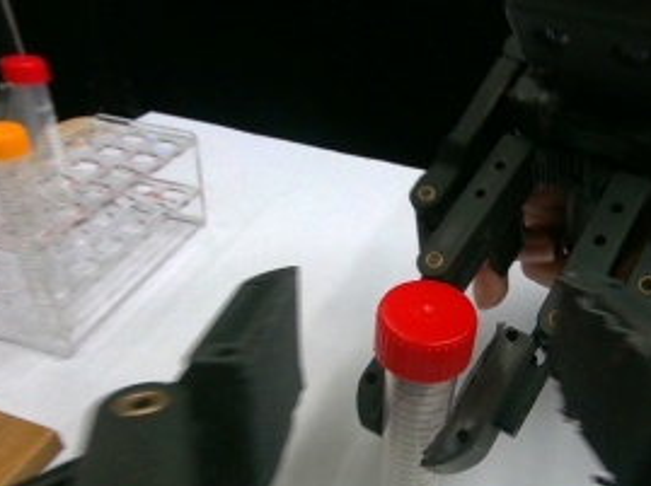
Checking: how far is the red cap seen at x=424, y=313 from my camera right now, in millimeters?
108 mm
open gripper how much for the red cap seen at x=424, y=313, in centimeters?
2.0 cm
